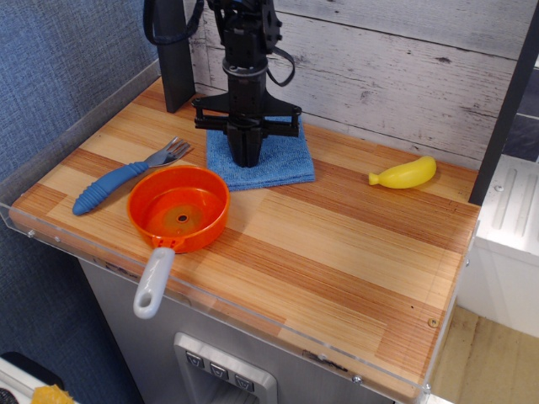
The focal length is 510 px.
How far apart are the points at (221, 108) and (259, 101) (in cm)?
3.8
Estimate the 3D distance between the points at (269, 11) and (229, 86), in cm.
7.6
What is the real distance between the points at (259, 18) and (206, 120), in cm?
11.1
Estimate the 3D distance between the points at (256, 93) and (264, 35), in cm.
5.6
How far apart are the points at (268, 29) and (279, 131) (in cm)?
10.4
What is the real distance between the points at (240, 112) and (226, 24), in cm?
8.0
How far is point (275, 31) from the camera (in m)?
0.44
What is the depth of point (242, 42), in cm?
42.5
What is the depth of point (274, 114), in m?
0.47
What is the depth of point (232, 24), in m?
0.42
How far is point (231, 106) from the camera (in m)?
0.47
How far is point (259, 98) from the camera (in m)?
0.46
